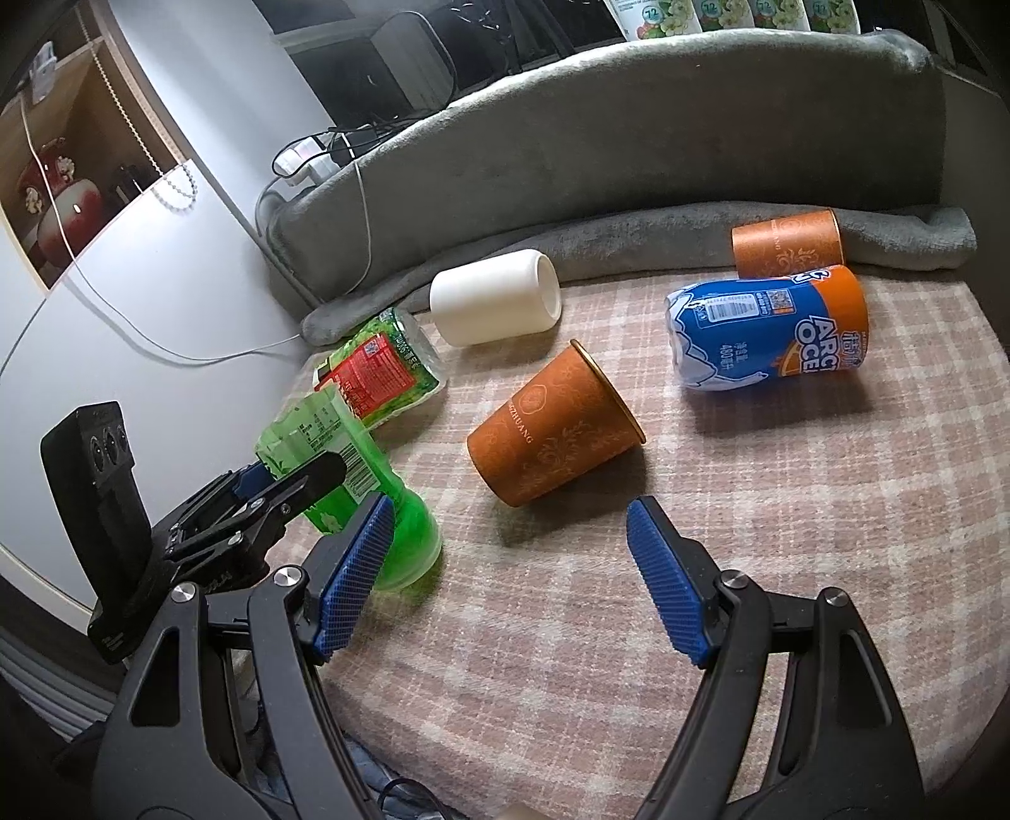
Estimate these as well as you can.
**With two side-by-side cameras at this spot, which would have the smaller pixel offset between views: the orange cup @ (566, 422) or the white cup @ (499, 297)?**
the white cup

**Suppose a depth sensor read the white cup @ (499, 297) as exactly as far away as the orange cup @ (566, 422), and the reading for the orange cup @ (566, 422) was accurate. Was the reading for the white cup @ (499, 297) too high or too low?**
too low

